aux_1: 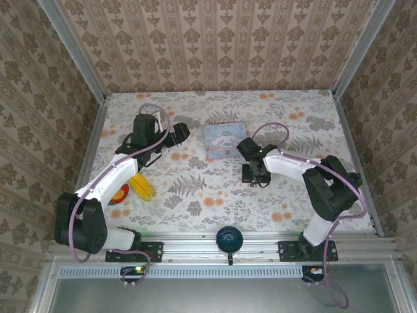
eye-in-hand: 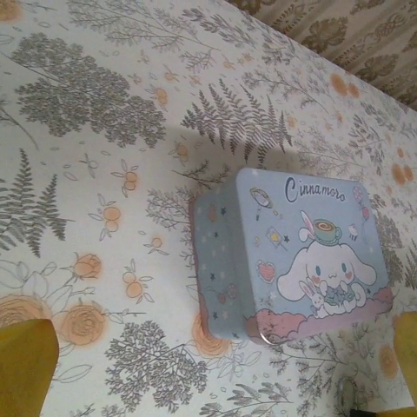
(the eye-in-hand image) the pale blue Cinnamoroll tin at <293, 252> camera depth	26.1 cm
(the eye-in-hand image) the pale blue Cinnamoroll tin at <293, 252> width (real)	12.7 cm
